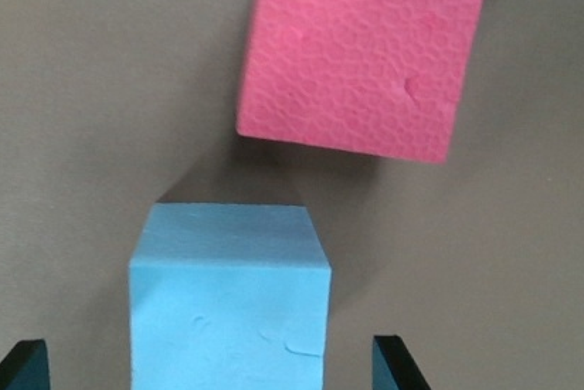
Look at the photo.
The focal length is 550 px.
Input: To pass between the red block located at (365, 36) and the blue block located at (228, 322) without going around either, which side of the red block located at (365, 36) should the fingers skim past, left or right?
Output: left
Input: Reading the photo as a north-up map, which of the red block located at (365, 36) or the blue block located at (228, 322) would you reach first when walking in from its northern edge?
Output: the red block
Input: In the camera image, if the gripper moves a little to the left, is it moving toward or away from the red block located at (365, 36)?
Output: away from
